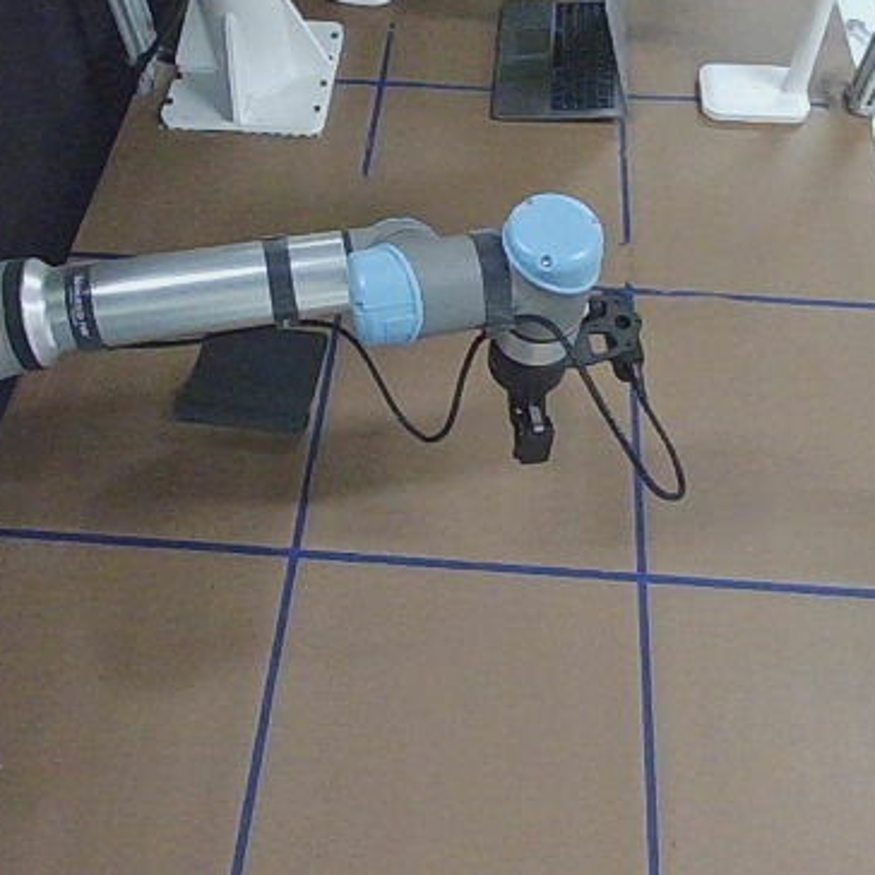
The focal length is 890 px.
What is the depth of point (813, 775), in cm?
89.3
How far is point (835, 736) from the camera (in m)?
0.912
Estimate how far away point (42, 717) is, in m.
0.926
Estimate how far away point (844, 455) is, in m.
1.093
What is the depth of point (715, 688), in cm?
93.9
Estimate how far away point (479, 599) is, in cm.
99.2
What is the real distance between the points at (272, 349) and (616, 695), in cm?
60.0
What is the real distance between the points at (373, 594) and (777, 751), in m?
0.450
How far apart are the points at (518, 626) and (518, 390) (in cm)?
32.3
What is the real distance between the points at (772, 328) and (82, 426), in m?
0.910
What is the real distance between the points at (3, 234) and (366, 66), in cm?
62.6
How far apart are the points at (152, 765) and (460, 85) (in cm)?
106.2
